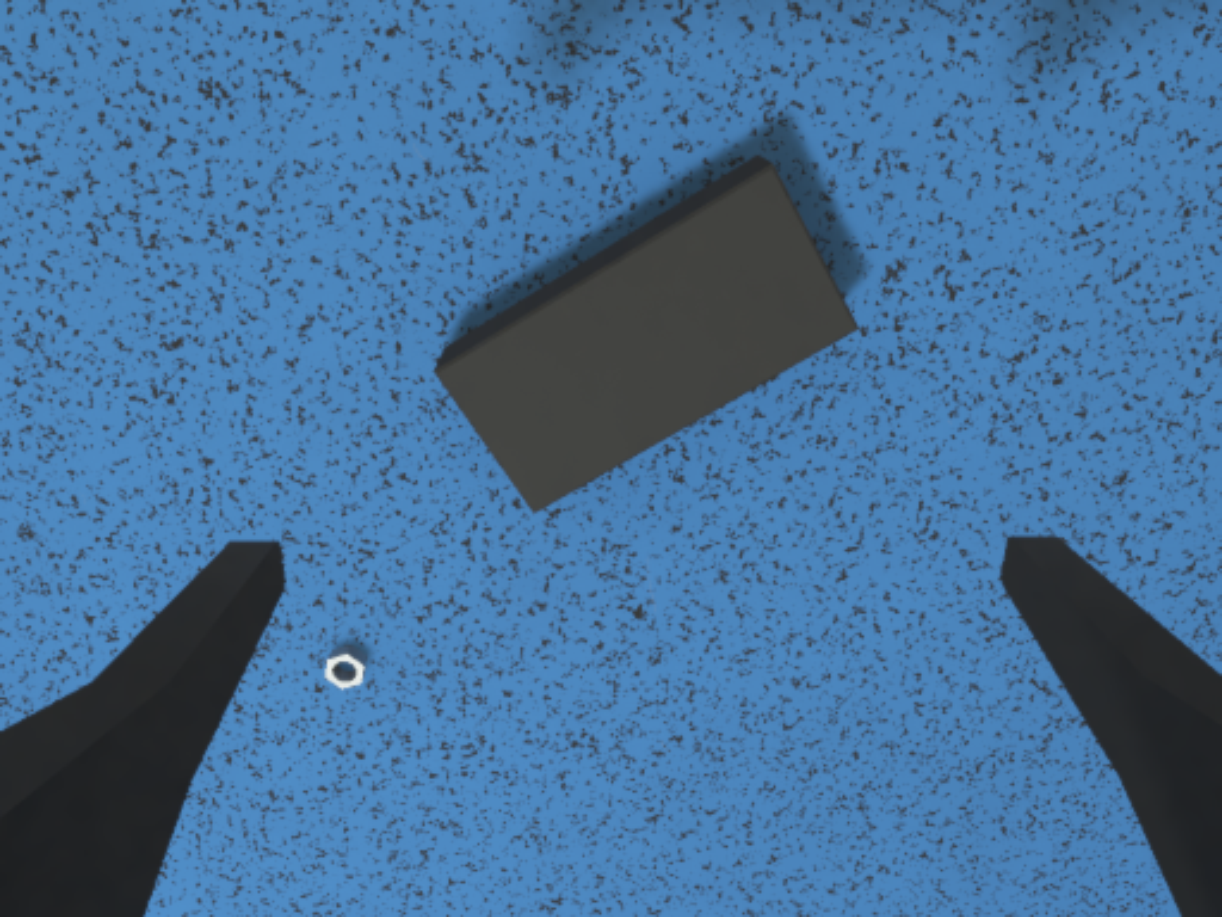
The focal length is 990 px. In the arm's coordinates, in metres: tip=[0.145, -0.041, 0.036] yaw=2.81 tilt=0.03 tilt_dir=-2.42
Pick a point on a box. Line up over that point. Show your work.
Box: pixel (647, 335)
Where the gripper would land: (619, 342)
Gap right in the picture ≈ 0.007 m
Gap up in the picture ≈ 0.001 m
Picture right, in the arm's axes = (cos(yaw), sin(yaw)) = (cos(2.81), sin(2.81)) = (-0.946, 0.326)
Picture up, in the arm's axes = (-sin(yaw), cos(yaw)) = (-0.326, -0.946)
Move = gap right × picture right + gap up × picture up = 0.007 × (-0.946, 0.326) + 0.001 × (-0.326, -0.946) = (-0.007, 0.001) m
Goal = tip + move = (0.145, -0.041) + (-0.007, 0.001) = (0.138, -0.040) m
Length of the move = √((-0.007)² + 0.001²) = 0.007 m
Lined up to begin with (within 0.02 m)? 0.007 < 0.02, so yes
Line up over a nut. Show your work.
Nut: pixel (340, 672)
Where the gripper would land: (619, 342)
Gap right in the picture ≈ -0.075 m
Gap up in the picture ≈ -0.097 m
Picture right, in the arm's axes = (cos(yaw), sin(yaw)) = (cos(2.81), sin(2.81)) = (-0.946, 0.326)
Picture up, in the arm's axes = (-sin(yaw), cos(yaw)) = (-0.326, -0.946)
Move = gap right × picture right + gap up × picture up = -0.075 × (-0.946, 0.326) + (-0.097) × (-0.326, -0.946) = (0.103, 0.067) m
Goal = tip + move = (0.145, -0.041) + (0.103, 0.067) = (0.248, 0.026) m
Length of the move = √(0.103² + 0.067²) = 0.123 m
Lined up to begin with (within 0.02 m)? 0.123 ≥ 0.02, so no
